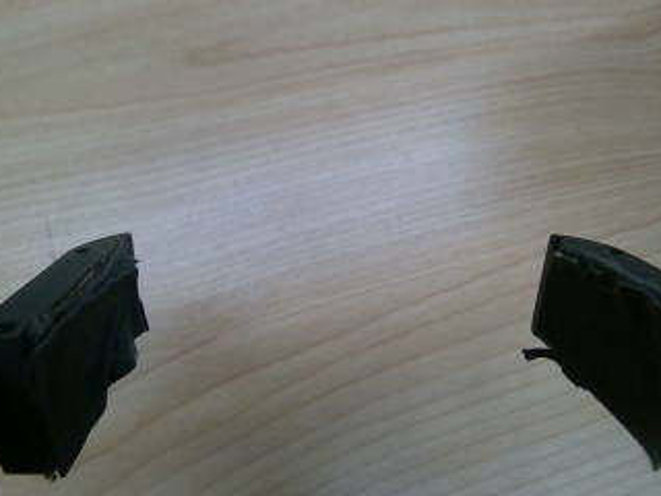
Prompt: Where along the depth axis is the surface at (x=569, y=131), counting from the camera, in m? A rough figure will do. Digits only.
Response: 0.16

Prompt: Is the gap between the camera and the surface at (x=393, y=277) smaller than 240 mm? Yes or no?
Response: yes

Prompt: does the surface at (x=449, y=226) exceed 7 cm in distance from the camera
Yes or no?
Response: yes

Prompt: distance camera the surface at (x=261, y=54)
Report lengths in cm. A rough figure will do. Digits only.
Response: 15

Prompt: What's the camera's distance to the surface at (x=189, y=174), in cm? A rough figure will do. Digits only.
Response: 14

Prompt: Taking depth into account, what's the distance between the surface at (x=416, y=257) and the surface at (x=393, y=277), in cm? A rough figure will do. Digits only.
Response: 1

